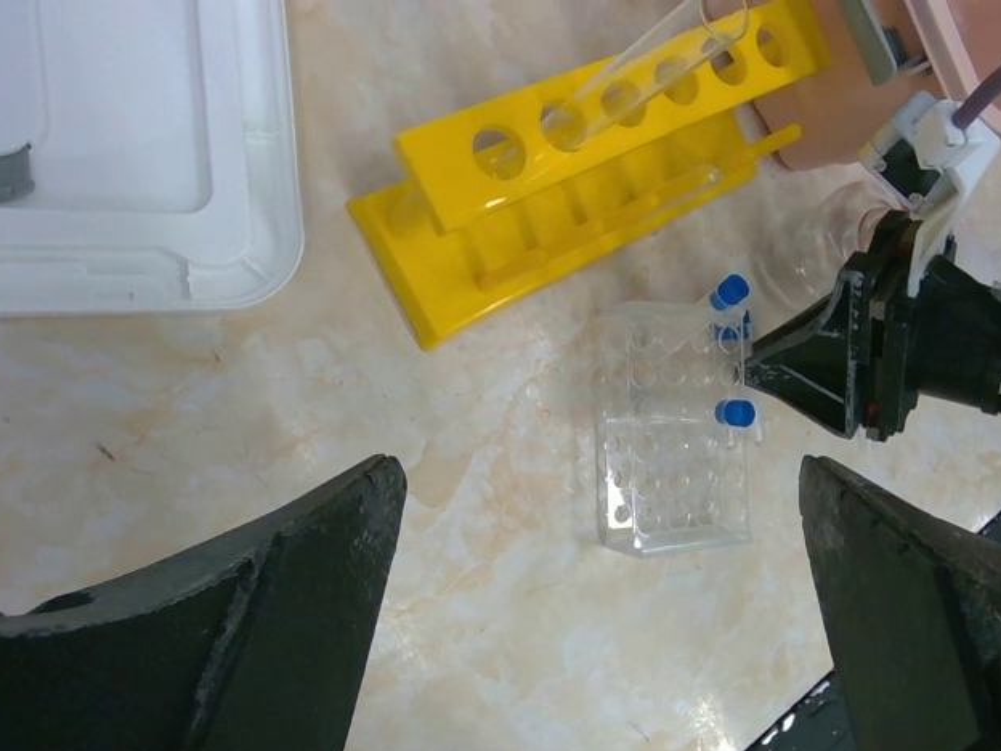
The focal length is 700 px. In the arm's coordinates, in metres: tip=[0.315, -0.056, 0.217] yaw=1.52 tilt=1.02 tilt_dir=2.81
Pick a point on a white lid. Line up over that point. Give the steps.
White lid: at (135, 87)
Spot straight below the gripper: (423, 460)
Offset right in the image ~ -0.125 m
Offset up in the image ~ 0.155 m
Image right, in the arm's axes = (cos(yaw), sin(yaw)) = (cos(1.52), sin(1.52)) = (0.051, 0.999)
Image up, in the arm's axes = (-sin(yaw), cos(yaw)) = (-0.999, 0.051)
Move = offset right * image right + offset up * image up = -0.125 * (0.051, 0.999) + 0.155 * (-0.999, 0.051) = (-0.161, -0.117) m
Goal = tip + move = (0.315, -0.056) + (-0.161, -0.117) = (0.154, -0.173) m
Length of the move = sqrt((-0.161)**2 + (-0.117)**2) = 0.199 m
Lined up before the move (within 0.02 m)? 0.199 >= 0.02, so no
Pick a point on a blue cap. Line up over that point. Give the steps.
Blue cap: at (735, 413)
Spot straight below the gripper: (423, 460)
Offset right in the image ~ 0.125 m
Offset up in the image ~ 0.022 m
Image right, in the arm's axes = (cos(yaw), sin(yaw)) = (cos(1.52), sin(1.52)) = (0.051, 0.999)
Image up, in the arm's axes = (-sin(yaw), cos(yaw)) = (-0.999, 0.051)
Move = offset right * image right + offset up * image up = 0.125 * (0.051, 0.999) + 0.022 * (-0.999, 0.051) = (-0.016, 0.126) m
Goal = tip + move = (0.315, -0.056) + (-0.016, 0.126) = (0.299, 0.070) m
Length of the move = sqrt((-0.016)**2 + 0.126**2) = 0.127 m
Lined up before the move (within 0.02 m)? 0.127 >= 0.02, so no
